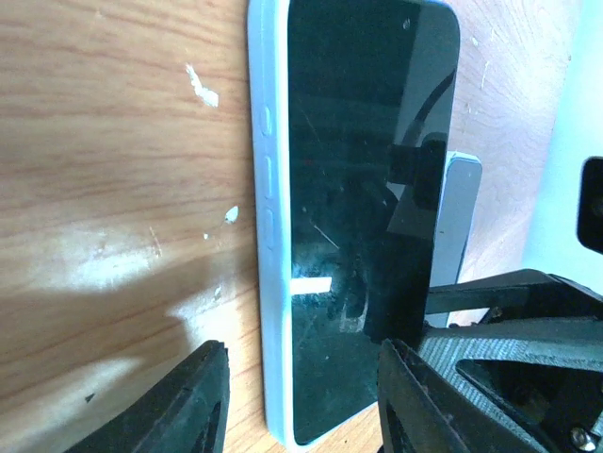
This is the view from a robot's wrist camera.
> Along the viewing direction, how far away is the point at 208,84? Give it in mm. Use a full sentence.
Measured from the camera, the point at 208,84 is 83 millimetres away.
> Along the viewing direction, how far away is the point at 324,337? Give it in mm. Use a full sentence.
Measured from the camera, the point at 324,337 is 120 millimetres away.
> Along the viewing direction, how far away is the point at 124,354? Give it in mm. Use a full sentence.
Measured from the camera, the point at 124,354 is 82 millimetres away.
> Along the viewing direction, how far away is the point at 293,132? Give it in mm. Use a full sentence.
Measured from the camera, the point at 293,132 is 92 millimetres away.
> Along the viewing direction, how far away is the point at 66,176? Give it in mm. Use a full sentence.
Measured from the camera, the point at 66,176 is 65 millimetres away.
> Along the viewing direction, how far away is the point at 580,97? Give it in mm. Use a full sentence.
Measured from the camera, the point at 580,97 is 569 millimetres away.
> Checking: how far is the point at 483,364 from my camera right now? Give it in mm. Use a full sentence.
The camera is separated from the point at 483,364 by 143 millimetres.
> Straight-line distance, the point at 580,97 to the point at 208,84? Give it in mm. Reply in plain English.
Straight-line distance, the point at 580,97 to the point at 208,84: 691 millimetres.
